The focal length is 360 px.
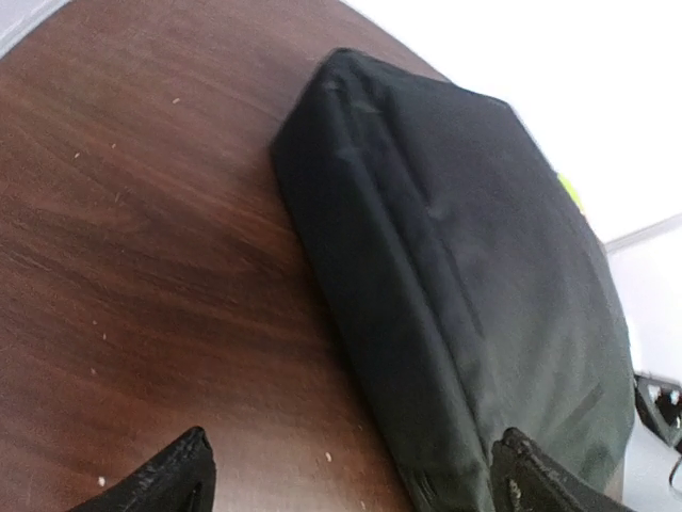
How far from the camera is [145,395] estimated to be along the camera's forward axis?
16.4 cm

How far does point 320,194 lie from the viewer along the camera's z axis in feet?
0.70

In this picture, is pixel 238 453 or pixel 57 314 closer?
pixel 57 314

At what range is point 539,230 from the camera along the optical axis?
22.9cm

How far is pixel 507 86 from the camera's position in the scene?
52.5 centimetres

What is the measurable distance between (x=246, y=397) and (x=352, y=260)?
10.2cm

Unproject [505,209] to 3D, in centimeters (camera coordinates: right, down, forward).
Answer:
(10.1, -3.7, 21.5)

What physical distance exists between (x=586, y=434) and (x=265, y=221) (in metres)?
0.29

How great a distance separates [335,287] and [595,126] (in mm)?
647

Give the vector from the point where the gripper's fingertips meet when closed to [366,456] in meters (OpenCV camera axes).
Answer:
(0.010, 0.080, 0.136)

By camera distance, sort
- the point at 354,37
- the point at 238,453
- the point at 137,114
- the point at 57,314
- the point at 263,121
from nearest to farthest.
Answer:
the point at 57,314 < the point at 238,453 < the point at 137,114 < the point at 263,121 < the point at 354,37

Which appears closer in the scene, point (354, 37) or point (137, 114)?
point (137, 114)

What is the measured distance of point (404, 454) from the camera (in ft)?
0.66

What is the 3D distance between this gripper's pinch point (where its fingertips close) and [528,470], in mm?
48

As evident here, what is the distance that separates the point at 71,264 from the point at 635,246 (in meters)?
1.14

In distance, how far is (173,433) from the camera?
16.6 centimetres

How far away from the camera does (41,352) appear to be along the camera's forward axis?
13.6 cm

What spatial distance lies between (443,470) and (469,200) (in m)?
0.16

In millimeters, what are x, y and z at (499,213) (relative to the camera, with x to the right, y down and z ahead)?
(94, -33, 211)

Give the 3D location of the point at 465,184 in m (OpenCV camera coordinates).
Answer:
(0.069, -0.050, 0.204)

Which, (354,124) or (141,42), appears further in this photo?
(141,42)

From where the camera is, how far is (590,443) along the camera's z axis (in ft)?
0.72

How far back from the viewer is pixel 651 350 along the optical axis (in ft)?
2.12

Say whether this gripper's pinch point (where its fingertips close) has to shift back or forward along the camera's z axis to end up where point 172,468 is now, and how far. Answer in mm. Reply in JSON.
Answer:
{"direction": "back", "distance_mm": 24}

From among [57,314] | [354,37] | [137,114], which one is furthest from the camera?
[354,37]

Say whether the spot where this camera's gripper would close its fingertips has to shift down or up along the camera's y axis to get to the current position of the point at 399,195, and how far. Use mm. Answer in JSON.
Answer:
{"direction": "up", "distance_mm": 90}

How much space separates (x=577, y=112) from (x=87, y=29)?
72.2 centimetres
